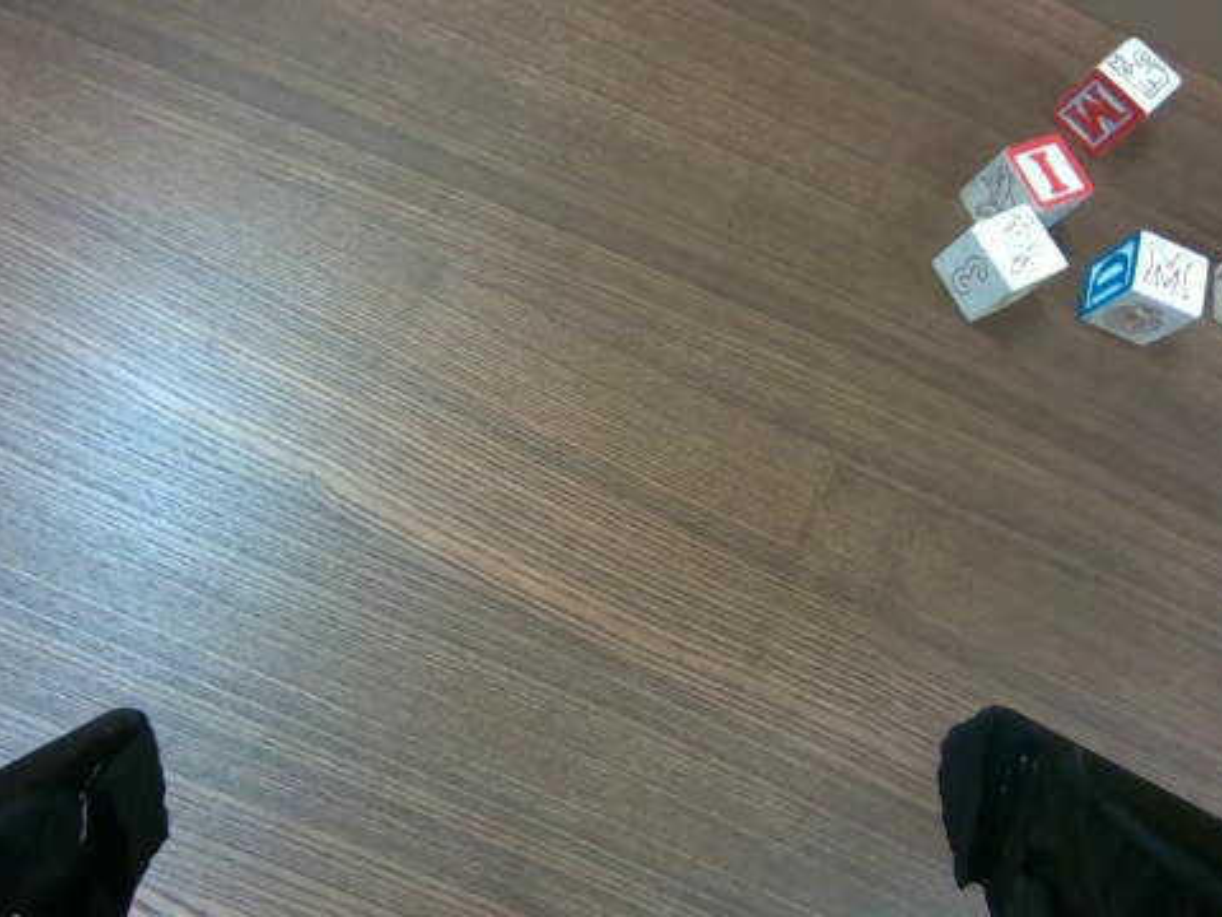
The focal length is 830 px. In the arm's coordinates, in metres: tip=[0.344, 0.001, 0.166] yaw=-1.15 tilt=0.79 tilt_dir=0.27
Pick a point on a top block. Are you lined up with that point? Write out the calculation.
Top block: at (1134, 80)
Where the gripper would land if it went straight down: (477, 740)
Gap right in the picture ≈ 0.265 m
Gap up in the picture ≈ 0.270 m
Picture right, in the arm's axes = (cos(yaw), sin(yaw)) = (cos(-1.15), sin(-1.15)) = (0.408, -0.913)
Picture up, in the arm's axes = (-sin(yaw), cos(yaw)) = (0.913, 0.408)
Move = gap right × picture right + gap up × picture up = 0.265 × (0.408, -0.913) + 0.270 × (0.913, 0.408) = (0.355, -0.132) m
Target = tip + move = (0.344, 0.001) + (0.355, -0.132) = (0.699, -0.131) m
Distance to move = √(0.355² + (-0.132)²) = 0.379 m
Lined up (within 0.02 m)? 0.379 ≥ 0.02, so no
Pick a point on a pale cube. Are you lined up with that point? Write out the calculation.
Pale cube: at (999, 263)
Where the gripper would land if it went straight down: (477, 740)
Gap right in the picture ≈ 0.188 m
Gap up in the picture ≈ 0.173 m
Picture right, in the arm's axes = (cos(yaw), sin(yaw)) = (cos(-1.15), sin(-1.15)) = (0.408, -0.913)
Picture up, in the arm's axes = (-sin(yaw), cos(yaw)) = (0.913, 0.408)
Move = gap right × picture right + gap up × picture up = 0.188 × (0.408, -0.913) + 0.173 × (0.913, 0.408) = (0.235, -0.101) m
Target = tip + move = (0.344, 0.001) + (0.235, -0.101) = (0.579, -0.100) m
Distance to move = √(0.235² + (-0.101)²) = 0.256 m
Lined up (within 0.02 m)? 0.256 ≥ 0.02, so no
